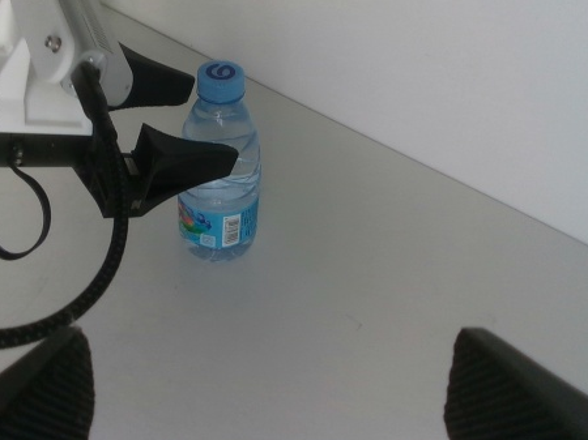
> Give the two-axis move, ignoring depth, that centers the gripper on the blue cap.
21 mm to the left / 20 mm up
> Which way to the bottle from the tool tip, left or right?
left
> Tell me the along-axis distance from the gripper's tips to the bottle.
about 314 mm
